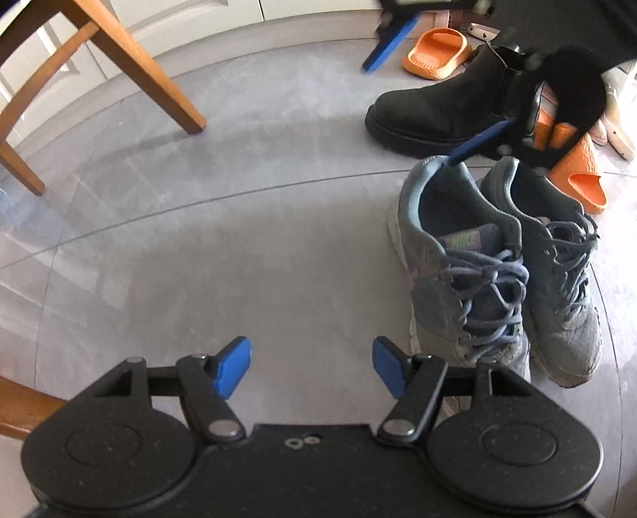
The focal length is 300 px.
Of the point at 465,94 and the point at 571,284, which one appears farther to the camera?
the point at 465,94

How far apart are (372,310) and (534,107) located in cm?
31.2

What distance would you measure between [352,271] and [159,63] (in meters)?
0.647

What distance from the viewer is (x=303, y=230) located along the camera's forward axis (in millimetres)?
318

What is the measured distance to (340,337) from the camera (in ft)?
0.879

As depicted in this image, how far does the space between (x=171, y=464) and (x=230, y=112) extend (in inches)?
19.57

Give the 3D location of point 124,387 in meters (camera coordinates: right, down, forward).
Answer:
(-0.061, 0.037, 0.075)

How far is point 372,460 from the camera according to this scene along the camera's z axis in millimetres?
52

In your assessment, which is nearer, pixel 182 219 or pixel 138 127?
pixel 182 219

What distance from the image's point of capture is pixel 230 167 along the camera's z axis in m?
0.371

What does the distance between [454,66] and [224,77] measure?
446 mm

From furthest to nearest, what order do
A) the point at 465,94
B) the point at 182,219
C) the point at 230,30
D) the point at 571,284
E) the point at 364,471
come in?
the point at 230,30 > the point at 182,219 > the point at 465,94 > the point at 571,284 > the point at 364,471

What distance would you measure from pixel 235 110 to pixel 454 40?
1.466ft

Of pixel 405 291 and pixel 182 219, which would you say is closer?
pixel 405 291

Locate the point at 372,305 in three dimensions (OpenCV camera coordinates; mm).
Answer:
(53, 32, 276)

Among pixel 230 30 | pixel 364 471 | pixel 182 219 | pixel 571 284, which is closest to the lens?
pixel 364 471

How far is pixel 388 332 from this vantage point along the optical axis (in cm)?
26.3

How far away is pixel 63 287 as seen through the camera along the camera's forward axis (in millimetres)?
334

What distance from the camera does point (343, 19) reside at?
18.06 inches

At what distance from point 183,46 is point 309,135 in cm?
42.1

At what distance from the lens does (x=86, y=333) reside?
300 mm

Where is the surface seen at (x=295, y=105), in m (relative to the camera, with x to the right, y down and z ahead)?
(-0.032, -0.257, 0.412)

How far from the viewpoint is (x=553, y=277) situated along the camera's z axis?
18.7 cm
